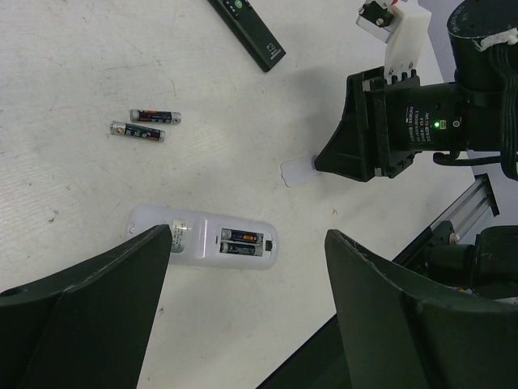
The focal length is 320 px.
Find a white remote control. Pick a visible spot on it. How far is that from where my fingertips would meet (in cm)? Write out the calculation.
Where the fingertips would meet: pixel (246, 234), depth ~ 14.9 cm
White remote control: pixel (202, 241), depth ~ 26.5 cm
Forward = object depth - fingertip depth = 26.5 - 14.9 = 11.6 cm
Right of the fingertips ~ -4.0 cm
Down from the fingertips ~ 1.8 cm
Straight-line distance = sqrt(forward**2 + right**2 + down**2) = sqrt(11.6**2 + (-4.0)**2 + 1.8**2) = 12.4 cm
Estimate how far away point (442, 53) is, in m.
0.61
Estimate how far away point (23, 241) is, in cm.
21.3
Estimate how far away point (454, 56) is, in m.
0.20
